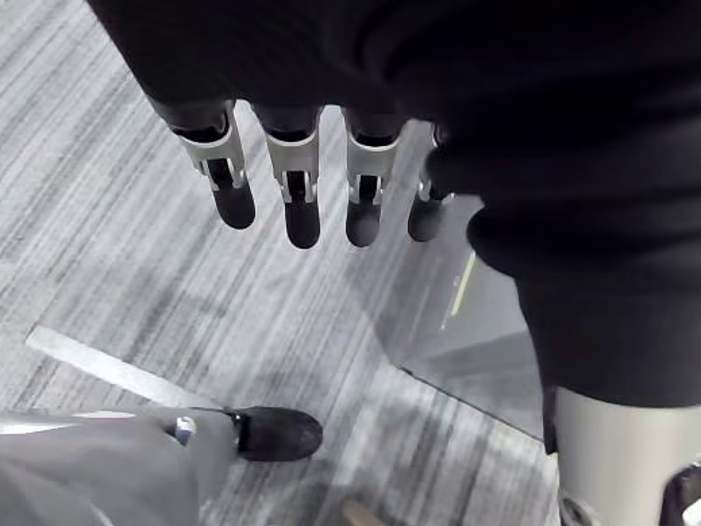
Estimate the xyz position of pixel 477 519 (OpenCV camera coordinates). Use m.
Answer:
(0.187, 0.378, 0.561)

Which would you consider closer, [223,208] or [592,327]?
[592,327]

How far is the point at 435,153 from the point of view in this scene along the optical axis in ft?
0.230

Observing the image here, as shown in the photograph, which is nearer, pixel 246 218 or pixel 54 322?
pixel 246 218

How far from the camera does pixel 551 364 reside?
83mm

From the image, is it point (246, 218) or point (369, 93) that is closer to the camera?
point (369, 93)

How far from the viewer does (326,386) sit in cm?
57.9

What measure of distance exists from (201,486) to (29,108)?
1.927 ft

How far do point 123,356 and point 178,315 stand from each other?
0.081 metres

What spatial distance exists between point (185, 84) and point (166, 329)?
1.761 feet

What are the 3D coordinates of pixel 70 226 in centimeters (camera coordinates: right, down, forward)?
(-36.7, -4.6, 57.9)

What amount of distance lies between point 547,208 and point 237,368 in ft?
1.825

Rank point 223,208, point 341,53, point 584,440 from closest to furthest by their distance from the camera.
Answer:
point 341,53
point 584,440
point 223,208

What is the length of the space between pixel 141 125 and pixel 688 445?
0.716m

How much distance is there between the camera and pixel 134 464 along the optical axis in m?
0.196

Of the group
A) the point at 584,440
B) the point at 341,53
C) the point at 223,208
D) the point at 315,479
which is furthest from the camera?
the point at 315,479

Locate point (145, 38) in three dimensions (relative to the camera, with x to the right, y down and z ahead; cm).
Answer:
(-3.3, -3.6, 7.3)

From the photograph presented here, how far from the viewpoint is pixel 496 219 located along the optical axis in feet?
0.226

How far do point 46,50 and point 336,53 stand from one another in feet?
2.539

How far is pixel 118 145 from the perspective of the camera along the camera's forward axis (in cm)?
62.7

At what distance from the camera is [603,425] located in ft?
0.287

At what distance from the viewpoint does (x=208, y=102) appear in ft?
0.304

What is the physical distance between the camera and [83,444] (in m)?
0.186
